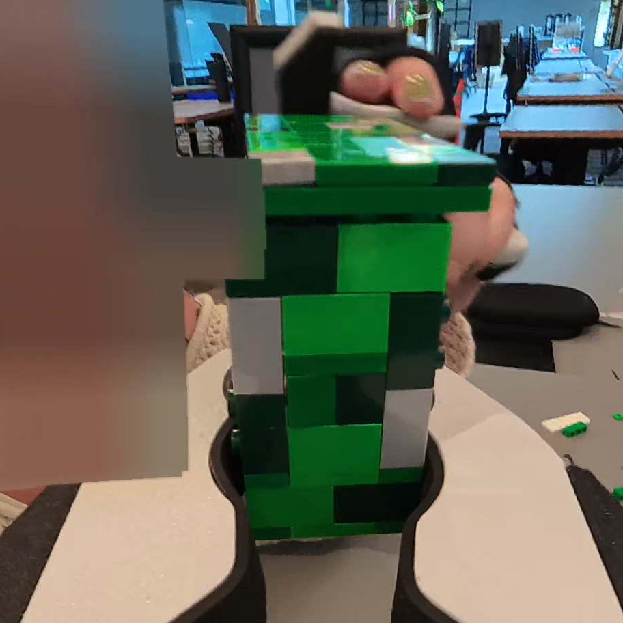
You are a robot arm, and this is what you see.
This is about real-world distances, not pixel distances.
distance from pixel (503, 519) to pixel (263, 306) is roughly 0.047 metres
Along the camera's viewing axis, pixel (326, 261) is 0.077 metres out.
Measured from the camera, pixel (482, 79) is 4.984 metres away.
Straight-line distance, pixel (482, 79) to pixel (367, 281): 5.458 metres.
